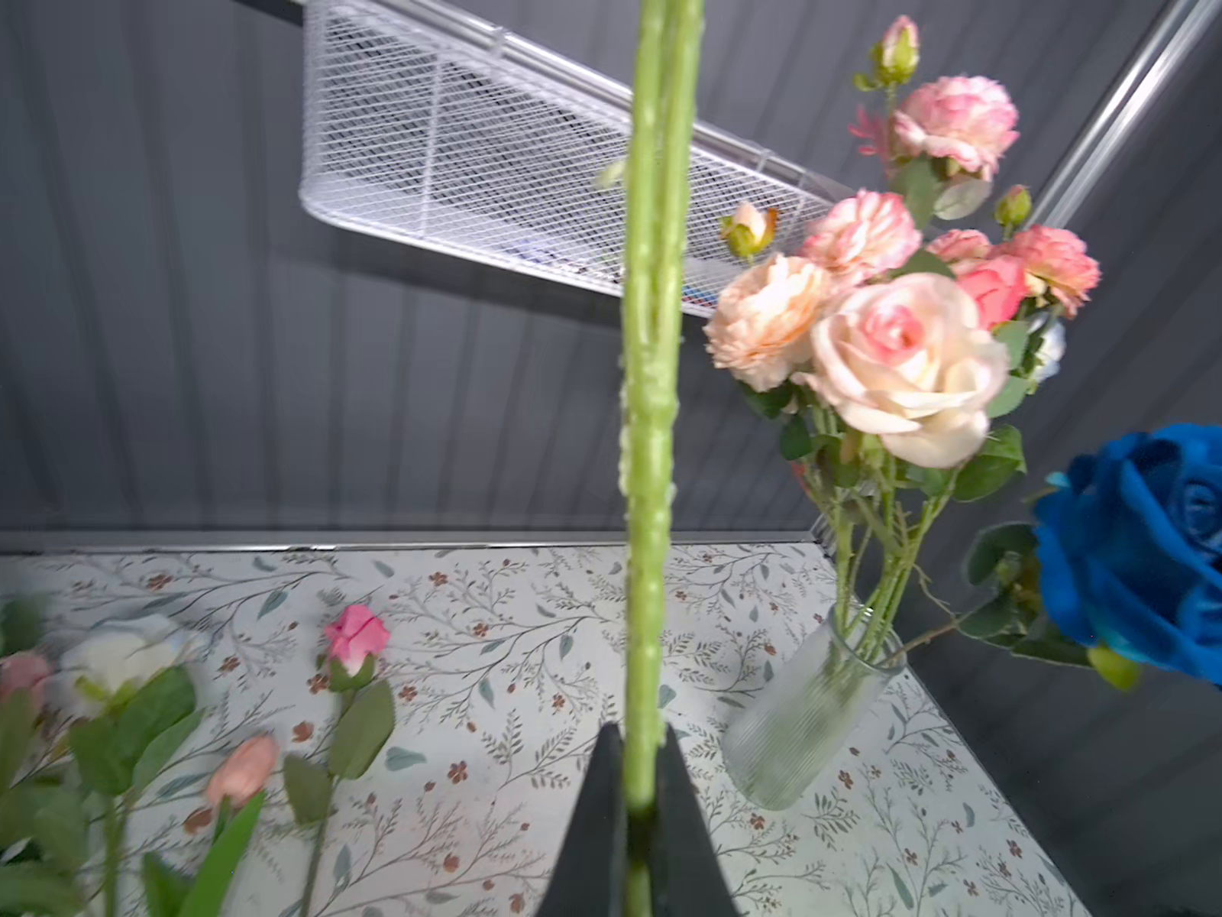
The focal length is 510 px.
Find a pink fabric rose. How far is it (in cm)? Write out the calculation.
Location: (955, 119)
Edge pixels: (900, 104), (1017, 138)
Size in the image = sqrt((1017 - 900)^2 + (138 - 104)^2) = 122 px
Actual size: about 6.9 cm
Distance = focal length * actual size / size in the image = 510 * 6.9 / 122 = 28.8 cm
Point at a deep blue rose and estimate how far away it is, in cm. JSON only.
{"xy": [1190, 565], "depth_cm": 13.3}
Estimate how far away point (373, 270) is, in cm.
44.7
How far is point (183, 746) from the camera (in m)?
0.383
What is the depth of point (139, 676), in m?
0.374
